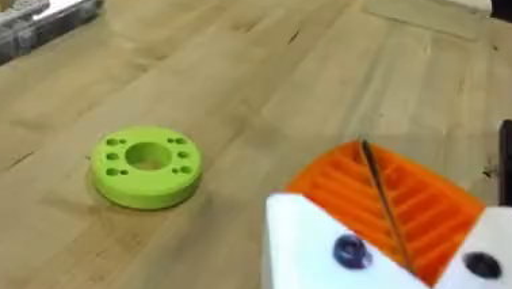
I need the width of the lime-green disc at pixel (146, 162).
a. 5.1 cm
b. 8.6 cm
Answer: b
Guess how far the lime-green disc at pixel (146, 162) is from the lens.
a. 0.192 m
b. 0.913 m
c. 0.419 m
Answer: c
